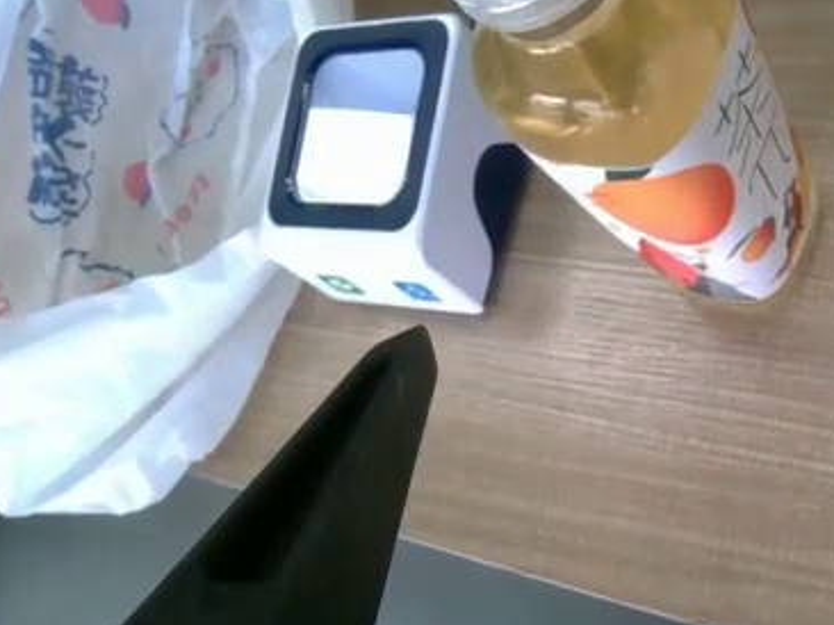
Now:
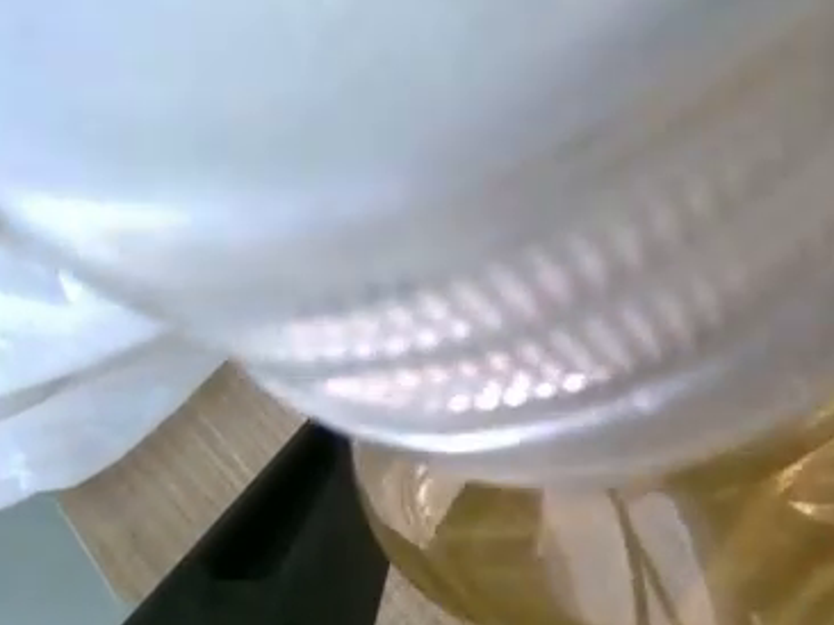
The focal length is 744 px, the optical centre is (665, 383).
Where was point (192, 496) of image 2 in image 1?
[298, 416]
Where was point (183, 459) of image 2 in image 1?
[280, 400]
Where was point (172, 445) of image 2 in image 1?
[267, 398]
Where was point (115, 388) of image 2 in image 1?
[216, 369]
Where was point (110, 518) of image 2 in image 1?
[247, 460]
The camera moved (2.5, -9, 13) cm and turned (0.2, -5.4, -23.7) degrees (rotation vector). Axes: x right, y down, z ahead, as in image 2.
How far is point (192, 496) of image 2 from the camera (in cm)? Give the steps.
Match in image 1: (298, 416)
Lens distortion: small
With the camera's turn undone = (298, 416) rotated by (-0.2, 5.4, 23.7) degrees = (396, 287)
Shift in y = 287 - 496 = -209 px
Pixels from centre = 287 - 383 = -96 px
Depth = (focal length * move down - pixels from centre * move ahead) / shift = (744 * (-9) - (-96) * 13) / (-209) = (-6696 - (-1248)) / (-209) = -5448 / (-209) = 26.1 cm
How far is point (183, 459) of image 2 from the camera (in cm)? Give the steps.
Match in image 1: (280, 400)
Lens distortion: small
With the camera's turn undone = (280, 400) rotated by (-0.2, 5.4, 23.7) degrees = (387, 266)
Shift in x = 387 - 183 = 204 px
Pixels from centre = 387 - 665 = -278 px
Depth = (focal length * move right - pixels from centre * move ahead) / shift = (744 * 2.5 - (-278) * 13) / 204 = (1860 - (-3614)) / 204 = 5474 / 204 = 26.8 cm
